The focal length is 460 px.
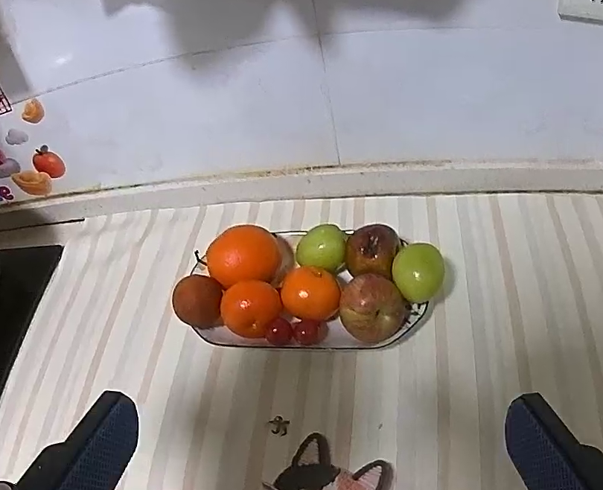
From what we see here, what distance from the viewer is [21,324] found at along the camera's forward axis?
56.9cm

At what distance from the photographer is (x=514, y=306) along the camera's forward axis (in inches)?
18.23

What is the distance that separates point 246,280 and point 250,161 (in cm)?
20.4

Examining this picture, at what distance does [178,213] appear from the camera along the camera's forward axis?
2.181 feet

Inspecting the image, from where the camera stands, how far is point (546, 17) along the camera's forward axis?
15.75 inches

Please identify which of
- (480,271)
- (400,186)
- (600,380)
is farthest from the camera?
(400,186)

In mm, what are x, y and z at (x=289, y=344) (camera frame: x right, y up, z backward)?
(-12, -99, -452)

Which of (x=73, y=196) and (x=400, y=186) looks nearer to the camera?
(x=400, y=186)

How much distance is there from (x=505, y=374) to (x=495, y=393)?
0.079 ft

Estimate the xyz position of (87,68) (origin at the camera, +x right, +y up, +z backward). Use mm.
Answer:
(-271, 225, -508)

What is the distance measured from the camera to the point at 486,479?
349 mm

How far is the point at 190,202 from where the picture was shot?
0.660 metres

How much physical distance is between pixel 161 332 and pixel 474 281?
0.369m

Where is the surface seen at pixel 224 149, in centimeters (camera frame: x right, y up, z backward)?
(-10.3, 12.8, -60.0)

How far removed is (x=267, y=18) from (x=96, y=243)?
0.417 m

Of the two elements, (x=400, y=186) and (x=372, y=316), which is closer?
(x=372, y=316)

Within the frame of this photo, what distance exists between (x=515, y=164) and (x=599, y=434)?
1.161 ft

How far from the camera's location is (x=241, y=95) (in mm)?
532

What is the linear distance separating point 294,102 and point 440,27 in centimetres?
19.3

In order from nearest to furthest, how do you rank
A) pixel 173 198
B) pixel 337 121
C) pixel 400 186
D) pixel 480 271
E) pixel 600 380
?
pixel 600 380
pixel 480 271
pixel 337 121
pixel 400 186
pixel 173 198

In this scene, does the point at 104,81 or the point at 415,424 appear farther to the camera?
the point at 104,81

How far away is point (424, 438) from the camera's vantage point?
388 mm

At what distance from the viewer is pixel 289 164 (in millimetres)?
610
